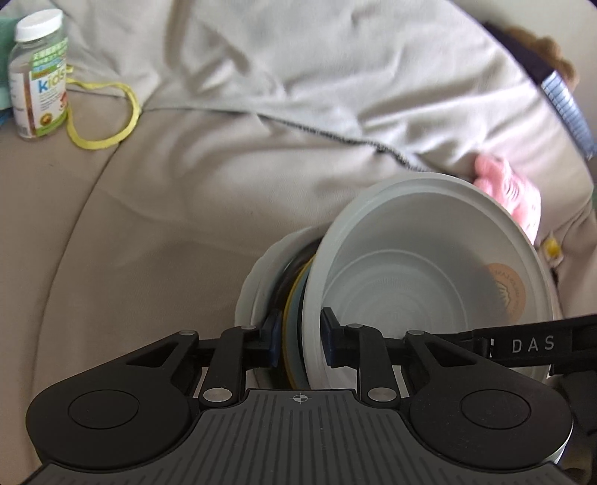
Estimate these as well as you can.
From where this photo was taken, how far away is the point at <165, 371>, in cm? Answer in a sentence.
The point at <165, 371> lies at roughly 7 centimeters from the camera.

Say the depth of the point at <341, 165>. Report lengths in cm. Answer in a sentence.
The point at <341, 165> is at a depth of 35 centimeters.

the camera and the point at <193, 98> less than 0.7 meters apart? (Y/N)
Y

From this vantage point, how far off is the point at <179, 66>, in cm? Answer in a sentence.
In camera coordinates, the point at <179, 66> has a depth of 33 centimeters.

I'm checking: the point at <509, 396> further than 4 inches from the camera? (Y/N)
N

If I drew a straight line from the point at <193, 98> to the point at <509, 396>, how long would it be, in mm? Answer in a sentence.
Taking depth into account, the point at <193, 98> and the point at <509, 396> are 435 millimeters apart.

